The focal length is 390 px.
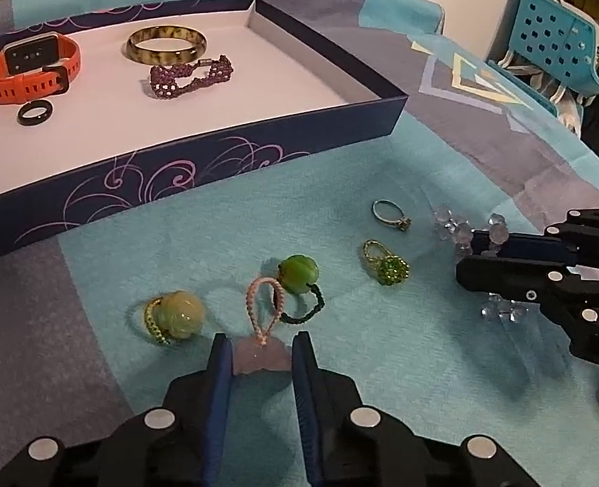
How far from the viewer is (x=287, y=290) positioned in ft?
0.492

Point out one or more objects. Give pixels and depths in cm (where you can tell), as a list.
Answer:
- purple bracelet [192,76]
- silver ring [389,212]
- green-stone gold ring [388,262]
- gold bangle [166,45]
- blue chair [551,32]: 62.0 cm
- pink charm [259,360]: 12.5 cm

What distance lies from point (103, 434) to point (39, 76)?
20.1cm

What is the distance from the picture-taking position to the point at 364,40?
363 mm

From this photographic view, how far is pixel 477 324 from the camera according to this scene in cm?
16.4

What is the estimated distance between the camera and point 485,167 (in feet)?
0.842

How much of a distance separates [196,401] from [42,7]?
33.9 cm

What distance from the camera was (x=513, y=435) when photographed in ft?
0.428

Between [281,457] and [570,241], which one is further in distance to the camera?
[570,241]

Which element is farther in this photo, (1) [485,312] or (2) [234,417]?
(1) [485,312]

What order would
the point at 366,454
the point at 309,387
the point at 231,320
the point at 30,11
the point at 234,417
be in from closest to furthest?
the point at 366,454
the point at 309,387
the point at 234,417
the point at 231,320
the point at 30,11

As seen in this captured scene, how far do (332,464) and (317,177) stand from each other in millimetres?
152

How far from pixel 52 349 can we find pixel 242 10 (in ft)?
1.032

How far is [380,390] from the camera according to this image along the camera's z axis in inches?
5.22

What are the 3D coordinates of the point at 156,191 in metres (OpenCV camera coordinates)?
(-0.061, -0.023, 0.157)

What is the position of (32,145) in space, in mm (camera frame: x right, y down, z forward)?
(-138, -52, 161)

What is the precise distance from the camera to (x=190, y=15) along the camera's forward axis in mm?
273

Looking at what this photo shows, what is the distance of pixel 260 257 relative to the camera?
157mm
